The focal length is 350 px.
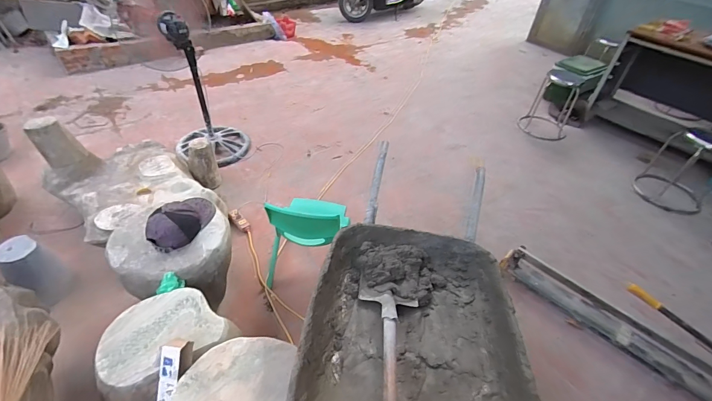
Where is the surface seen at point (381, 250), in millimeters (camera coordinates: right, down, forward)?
(86, 171, 1195)

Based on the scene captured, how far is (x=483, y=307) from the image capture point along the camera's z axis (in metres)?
1.097

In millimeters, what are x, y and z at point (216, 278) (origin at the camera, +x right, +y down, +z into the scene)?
(-536, 300, 1334)

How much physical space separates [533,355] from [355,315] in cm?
99.6

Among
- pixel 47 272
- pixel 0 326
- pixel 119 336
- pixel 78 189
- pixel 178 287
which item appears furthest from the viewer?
pixel 78 189

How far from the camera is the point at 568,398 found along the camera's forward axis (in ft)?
4.765

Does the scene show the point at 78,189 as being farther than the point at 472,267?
Yes

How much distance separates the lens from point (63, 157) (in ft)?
5.721

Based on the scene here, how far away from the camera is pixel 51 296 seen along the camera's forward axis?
1.457 metres

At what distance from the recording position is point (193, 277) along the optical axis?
125.3cm

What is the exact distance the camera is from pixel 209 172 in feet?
6.671

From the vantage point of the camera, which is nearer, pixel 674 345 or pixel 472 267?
pixel 472 267

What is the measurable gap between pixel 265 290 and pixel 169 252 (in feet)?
1.570

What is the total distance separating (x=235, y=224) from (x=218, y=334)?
0.853 m

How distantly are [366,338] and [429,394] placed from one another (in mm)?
215

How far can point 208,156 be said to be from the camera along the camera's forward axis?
79.24 inches

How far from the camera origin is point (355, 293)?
3.719 ft

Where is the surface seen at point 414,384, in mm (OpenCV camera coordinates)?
(153, 479, 906)

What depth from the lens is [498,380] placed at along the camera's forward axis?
0.900 metres

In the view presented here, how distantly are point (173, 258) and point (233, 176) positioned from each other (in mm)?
1011

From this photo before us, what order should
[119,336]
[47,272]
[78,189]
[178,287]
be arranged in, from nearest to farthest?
[119,336] < [178,287] < [47,272] < [78,189]

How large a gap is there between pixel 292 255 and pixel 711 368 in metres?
1.845
